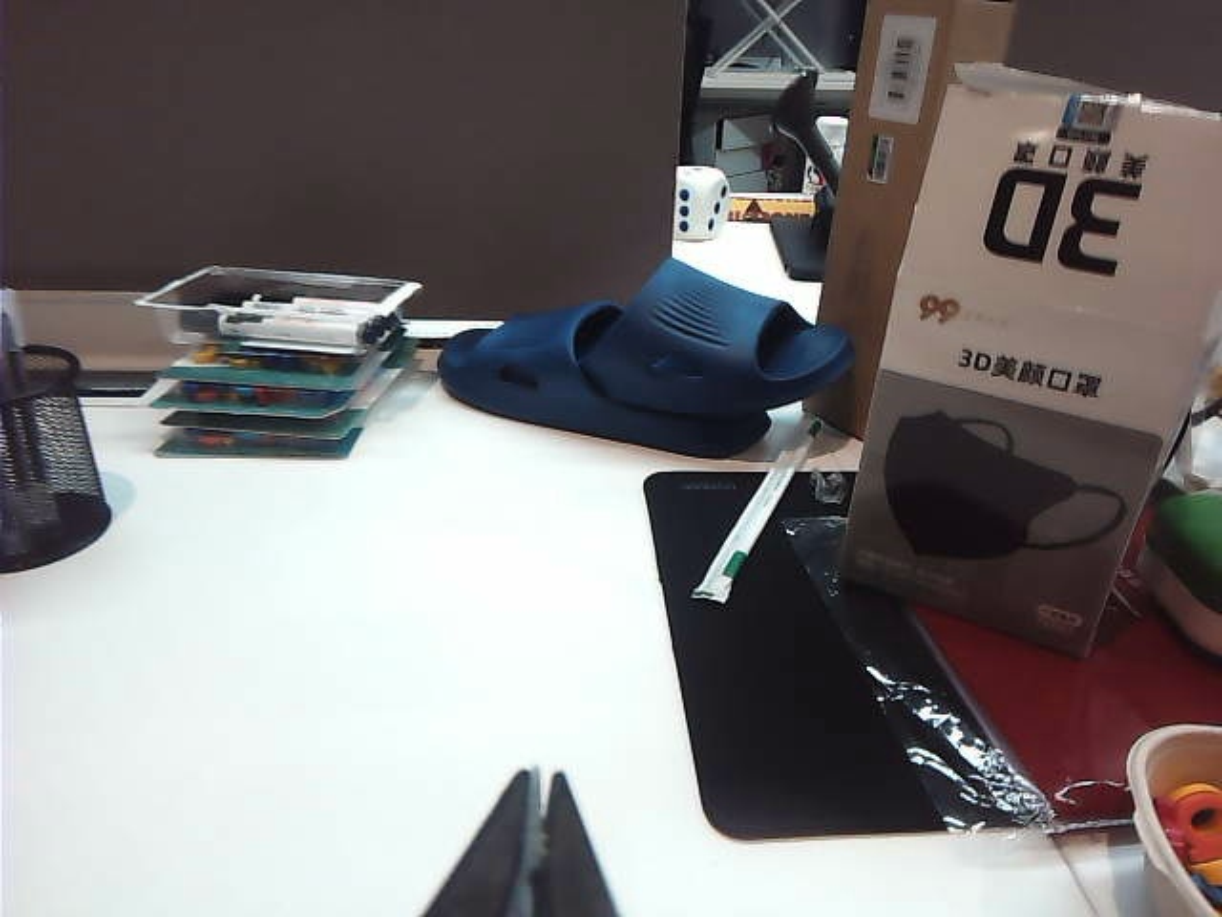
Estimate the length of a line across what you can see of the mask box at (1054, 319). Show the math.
Actual size: about 24.0 cm
Edge pixels: (976, 617), (1113, 96)
Size in pixels = sqrt((1113 - 976)^2 + (617 - 96)^2) = 539 px
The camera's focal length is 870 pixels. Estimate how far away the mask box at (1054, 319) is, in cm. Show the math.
Depth = focal length * actual size / size in pixels = 870 * 24.0 / 539 = 38.7 cm
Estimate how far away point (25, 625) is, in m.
0.429
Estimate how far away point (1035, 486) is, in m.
0.395
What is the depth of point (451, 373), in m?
0.680
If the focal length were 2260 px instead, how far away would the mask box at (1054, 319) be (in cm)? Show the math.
Depth = focal length * actual size / size in pixels = 2260 * 24.0 / 539 = 100.6 cm
